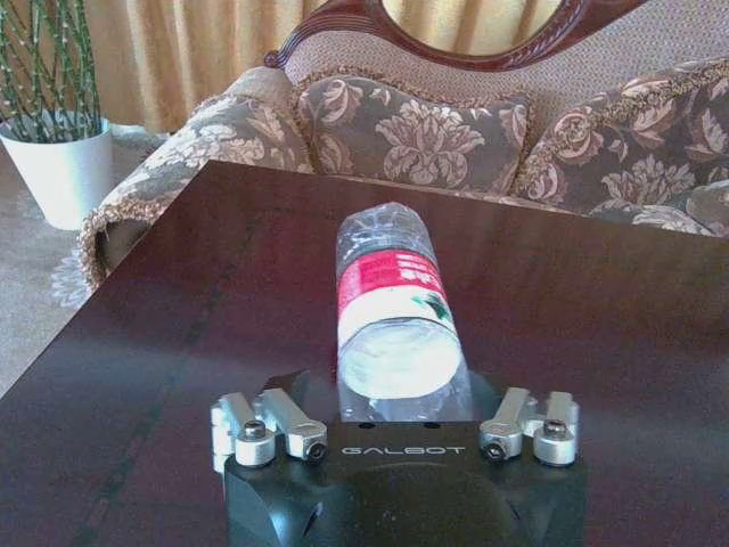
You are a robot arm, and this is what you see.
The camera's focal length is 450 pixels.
What distance separates the bottle at (393,301) from the camera? I need it in centimeters.
Answer: 21.9 cm
dist point (693,106) to point (363,83)? I need it in centimeters.
Answer: 89.3 cm
Let me know the depth of point (165,263). I need it in centimeters.
Answer: 31.5 cm
Which is at a greater distance from the camera, point (262,101) or point (632,272)?
Answer: point (262,101)
How far away from the viewer does point (693,106) sit? I need it in centimeters.
Answer: 120.0 cm
How far do you reckon point (262,101) is from the bottle at (393,301)? I need it in centimeters.
Answer: 113.0 cm
how far between point (328,78) and point (460,166)
I need it in centimeters.
Answer: 45.3 cm
Distance of point (328,78) from the lens? I need it in centimeters.
Answer: 125.3 cm
